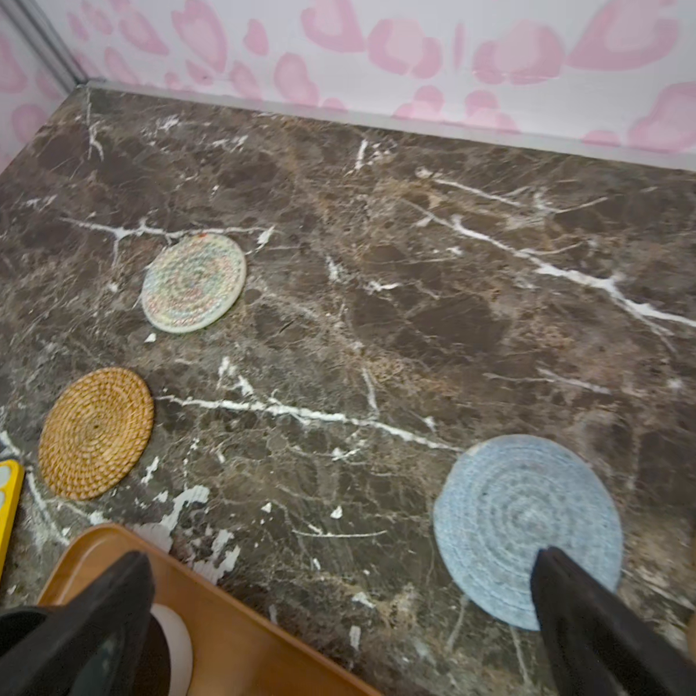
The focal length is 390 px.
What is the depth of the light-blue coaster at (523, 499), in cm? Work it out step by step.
Actual size ≈ 10.8 cm
Edges: (448, 569), (603, 486)
Size in pixels = √((603 − 448)² + (569 − 486)²) = 176 px
Distance = focal length × actual size / size in pixels = 390 × 10.8 / 176 = 23.9 cm
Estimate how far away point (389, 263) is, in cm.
34.7
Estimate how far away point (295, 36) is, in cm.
41.7
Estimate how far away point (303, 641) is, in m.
0.25
